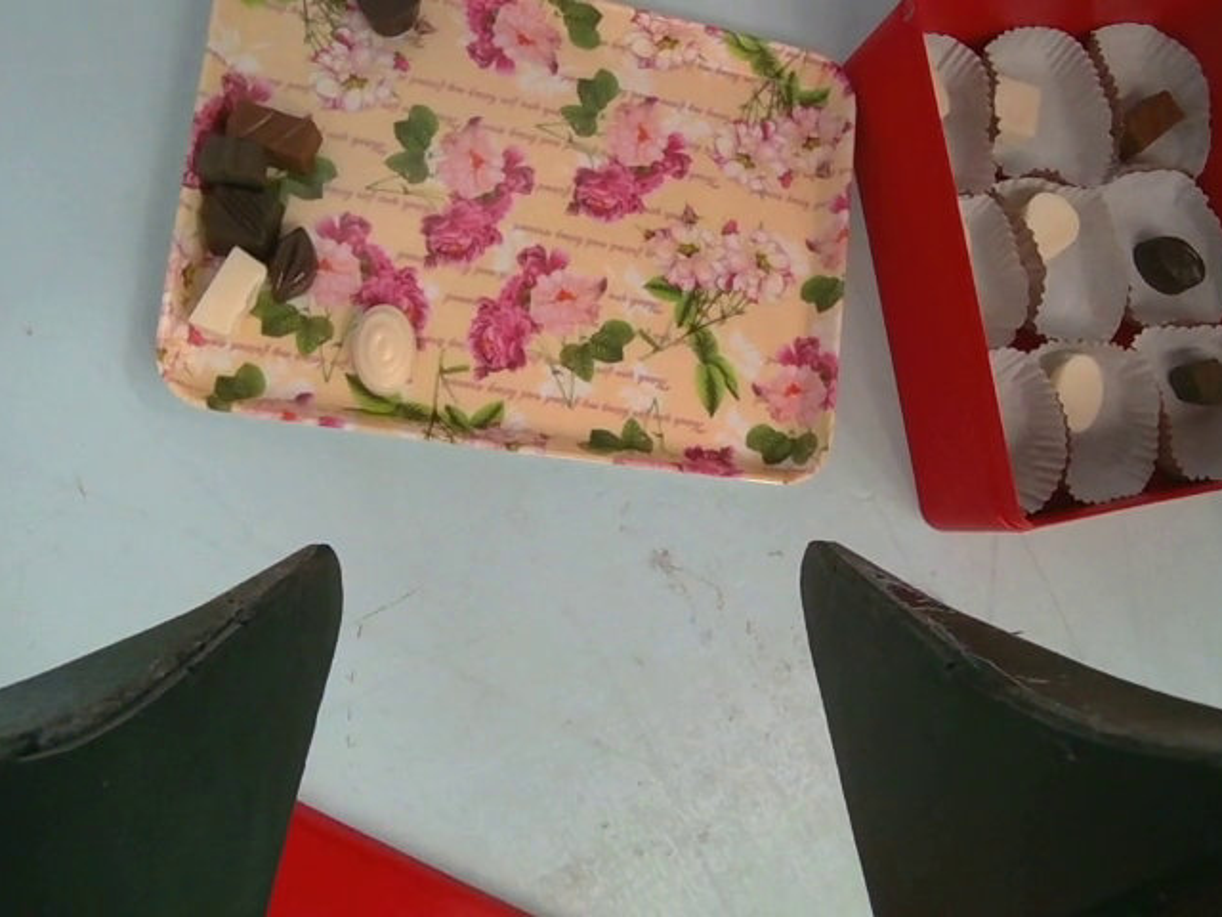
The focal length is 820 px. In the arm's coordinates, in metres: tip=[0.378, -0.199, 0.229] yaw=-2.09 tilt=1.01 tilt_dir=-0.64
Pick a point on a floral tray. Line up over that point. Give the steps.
Floral tray: pixel (573, 190)
Going straight down, the gripper lands at: (481, 556)
Offset right in the picture ≈ 0.039 m
Offset up in the picture ≈ 0.169 m
Picture right, in the arm's axes = (cos(yaw), sin(yaw)) = (cos(-2.09), sin(-2.09)) = (-0.496, -0.868)
Picture up, in the arm's axes = (-sin(yaw), cos(yaw)) = (0.868, -0.496)
Move = offset right * picture right + offset up * picture up = 0.039 * (-0.496, -0.868) + 0.169 * (0.868, -0.496) = (0.127, -0.118) m
New position = tip + move = (0.378, -0.199) + (0.127, -0.118) = (0.505, -0.317) m
Distance to move = sqrt(0.127^2 + (-0.118)^2) = 0.173 m
Already lined up (within 0.02 m)? 0.173 >= 0.02, so no
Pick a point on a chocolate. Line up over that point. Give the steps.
Chocolate: pixel (1169, 262)
Going straight down, the gripper lands at: (481, 556)
Offset right in the picture ≈ 0.363 m
Offset up in the picture ≈ 0.155 m
Picture right, in the arm's axes = (cos(yaw), sin(yaw)) = (cos(-2.09), sin(-2.09)) = (-0.496, -0.868)
Picture up, in the arm's axes = (-sin(yaw), cos(yaw)) = (0.868, -0.496)
Move = offset right * picture right + offset up * picture up = 0.363 * (-0.496, -0.868) + 0.155 * (0.868, -0.496) = (-0.046, -0.392) m
New position = tip + move = (0.378, -0.199) + (-0.046, -0.392) = (0.332, -0.591) m
Distance to move = sqrt((-0.046)^2 + (-0.392)^2) = 0.395 m
Already lined up (within 0.02 m)? 0.395 >= 0.02, so no
